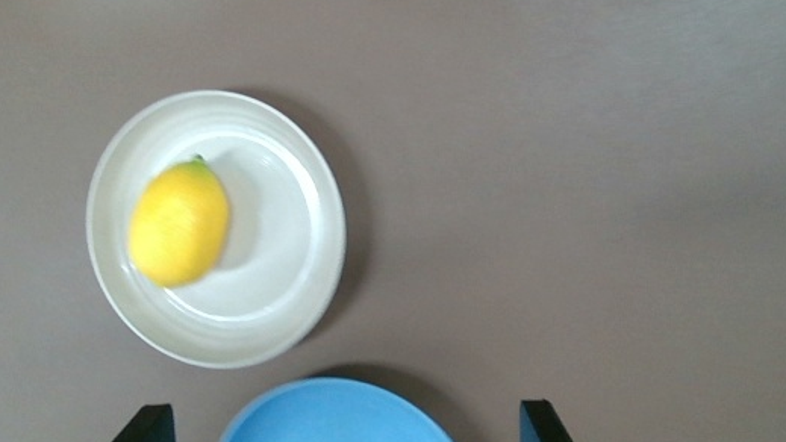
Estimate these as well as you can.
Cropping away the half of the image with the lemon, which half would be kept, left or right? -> Right.
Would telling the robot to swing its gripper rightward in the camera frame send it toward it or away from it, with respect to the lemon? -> Away from it.
